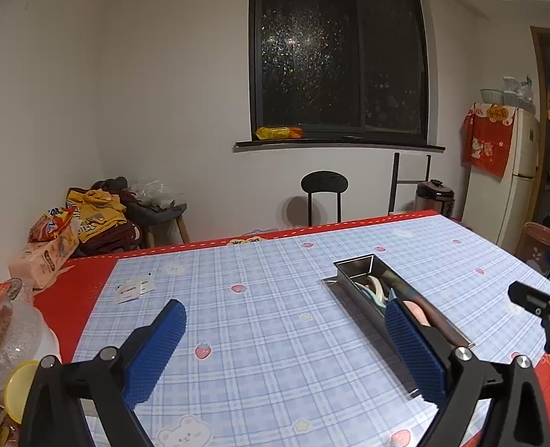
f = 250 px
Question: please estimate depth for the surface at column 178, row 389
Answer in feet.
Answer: 0.8

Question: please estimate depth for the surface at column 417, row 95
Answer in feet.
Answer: 5.0

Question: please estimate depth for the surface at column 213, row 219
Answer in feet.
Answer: 4.5

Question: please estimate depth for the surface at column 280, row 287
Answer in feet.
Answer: 1.5

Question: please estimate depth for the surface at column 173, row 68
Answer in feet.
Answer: 3.4

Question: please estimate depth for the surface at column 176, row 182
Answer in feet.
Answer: 4.1

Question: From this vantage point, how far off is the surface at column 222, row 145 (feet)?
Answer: 4.1

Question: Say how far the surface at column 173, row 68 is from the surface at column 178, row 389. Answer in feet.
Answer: 4.4

